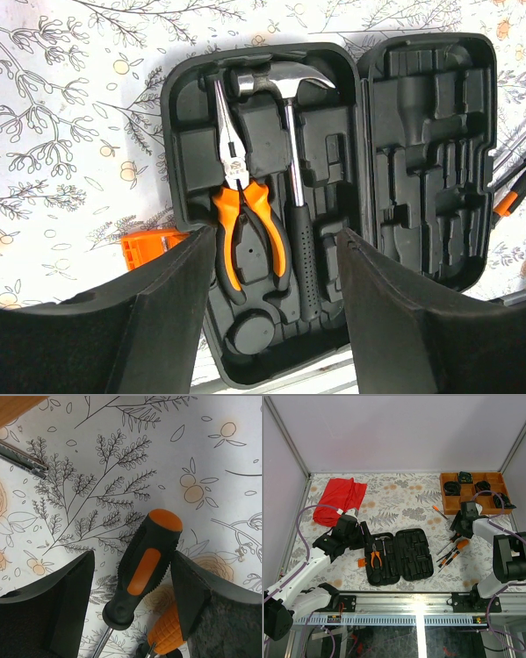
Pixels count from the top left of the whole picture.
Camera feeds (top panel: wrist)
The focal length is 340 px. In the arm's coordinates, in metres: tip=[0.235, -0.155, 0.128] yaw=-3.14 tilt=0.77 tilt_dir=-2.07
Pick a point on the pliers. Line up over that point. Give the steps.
Pliers: pixel (226, 202)
Spot straight below the gripper: (217, 189)
Offset right in the picture: about 0.006 m
Offset up in the picture: about -0.009 m
Picture right, in the arm's axes = (cos(yaw), sin(yaw)) = (cos(-3.14), sin(-3.14)) = (-1.000, -0.002)
Picture up, in the arm's axes = (-sin(yaw), cos(yaw)) = (0.002, -1.000)
Move = offset right * picture right + offset up * picture up = 0.006 * (-1.000, -0.002) + (-0.009) * (0.002, -1.000) = (-0.006, 0.009) m
New position = tip + move = (0.235, -0.155) + (-0.006, 0.009) = (0.229, -0.146) m
Distance to move = sqrt((-0.006)^2 + 0.009^2) = 0.011 m
Lined up to begin with (within 0.02 m)? 0.011 < 0.02, so yes
